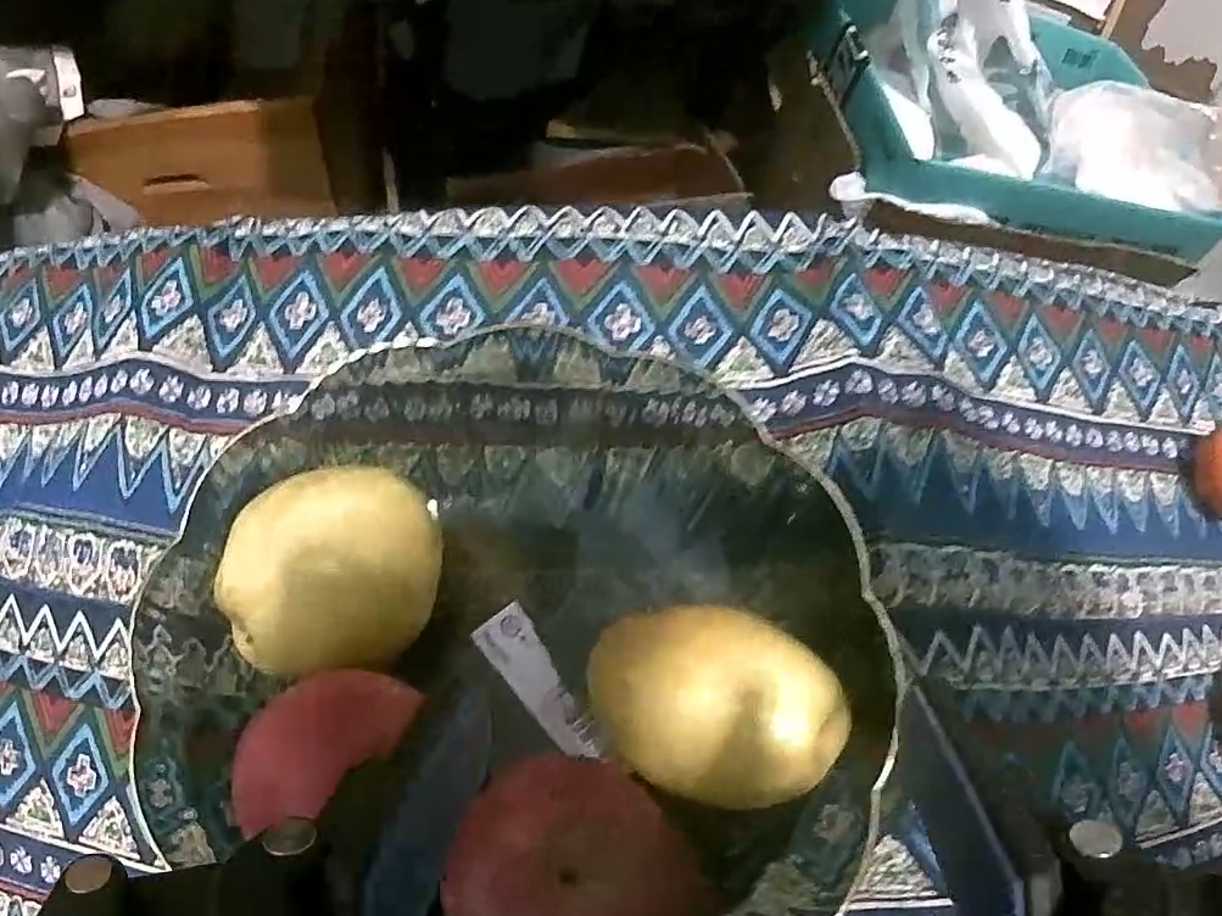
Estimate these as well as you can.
Hey, how wide's the yellow fruit located at 709,703?
=> About 7.7 cm.
Calculate the distance from the bowl located at 595,482 to the dark red apple located at 574,889.
=> About 15.2 cm.
i need the depth for the yellow fruit located at 709,703
=> About 19.5 cm.
the depth at the dark red apple located at 574,889?
=> About 17.2 cm.
